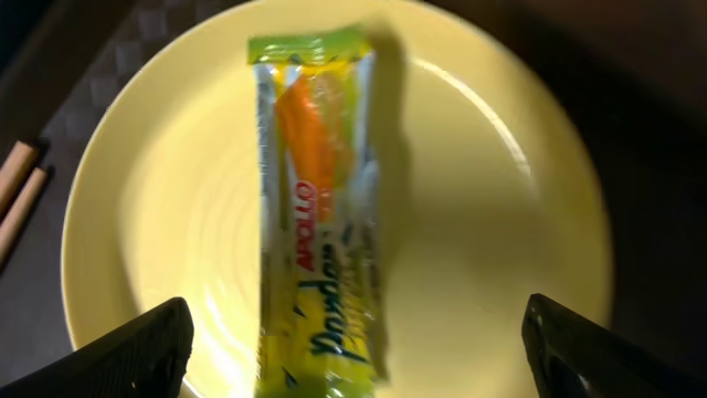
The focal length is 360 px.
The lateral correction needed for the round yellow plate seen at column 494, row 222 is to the right.
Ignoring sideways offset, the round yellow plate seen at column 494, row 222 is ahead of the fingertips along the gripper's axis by 2 in.
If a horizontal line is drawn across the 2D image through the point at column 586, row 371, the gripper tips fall above it.
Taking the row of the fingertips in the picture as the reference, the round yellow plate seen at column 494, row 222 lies above it.
